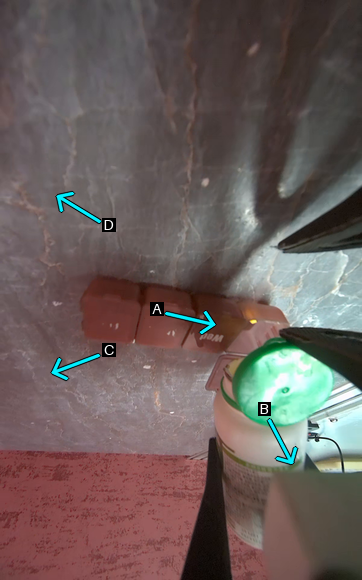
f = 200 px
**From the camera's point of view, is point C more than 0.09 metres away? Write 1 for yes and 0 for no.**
1

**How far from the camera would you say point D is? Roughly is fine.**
about 0.09 metres

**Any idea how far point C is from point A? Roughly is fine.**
about 0.17 metres

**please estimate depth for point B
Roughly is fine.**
about 0.11 metres

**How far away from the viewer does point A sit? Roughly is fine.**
about 0.12 metres

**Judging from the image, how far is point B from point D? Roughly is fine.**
about 0.17 metres

